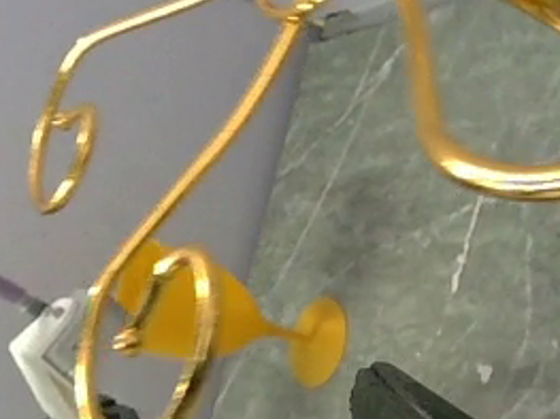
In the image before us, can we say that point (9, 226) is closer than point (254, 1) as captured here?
Yes

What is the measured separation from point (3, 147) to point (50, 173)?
1.86 inches

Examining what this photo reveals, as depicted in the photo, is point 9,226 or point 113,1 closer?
point 9,226

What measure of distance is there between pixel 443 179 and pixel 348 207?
4.33 inches

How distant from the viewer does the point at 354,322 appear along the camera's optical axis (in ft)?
2.167

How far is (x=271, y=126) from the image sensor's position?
857 mm

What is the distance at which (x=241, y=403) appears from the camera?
2.501 ft

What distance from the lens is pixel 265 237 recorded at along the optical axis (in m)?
0.814

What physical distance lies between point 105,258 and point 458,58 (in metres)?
0.354

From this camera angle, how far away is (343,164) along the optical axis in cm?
74.1

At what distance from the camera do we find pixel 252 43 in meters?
0.847

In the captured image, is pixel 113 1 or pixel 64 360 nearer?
pixel 64 360

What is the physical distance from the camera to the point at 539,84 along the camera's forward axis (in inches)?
22.68

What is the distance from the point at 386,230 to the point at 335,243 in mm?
64

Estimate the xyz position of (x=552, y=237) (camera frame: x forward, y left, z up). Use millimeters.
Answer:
(527, -164, -18)

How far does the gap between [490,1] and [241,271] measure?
1.153ft

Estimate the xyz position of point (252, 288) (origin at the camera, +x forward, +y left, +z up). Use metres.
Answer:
(0.807, 0.028, -0.076)

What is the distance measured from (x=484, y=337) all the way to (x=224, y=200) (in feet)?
1.154

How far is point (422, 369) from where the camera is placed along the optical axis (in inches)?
22.96

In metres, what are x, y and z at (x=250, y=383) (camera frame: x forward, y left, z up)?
(0.760, 0.028, -0.160)

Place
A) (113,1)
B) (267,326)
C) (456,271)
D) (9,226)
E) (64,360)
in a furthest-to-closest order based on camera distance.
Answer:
(113,1), (9,226), (267,326), (456,271), (64,360)

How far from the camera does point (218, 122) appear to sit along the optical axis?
32.64 inches

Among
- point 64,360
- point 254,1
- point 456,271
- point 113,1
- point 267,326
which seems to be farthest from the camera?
point 254,1
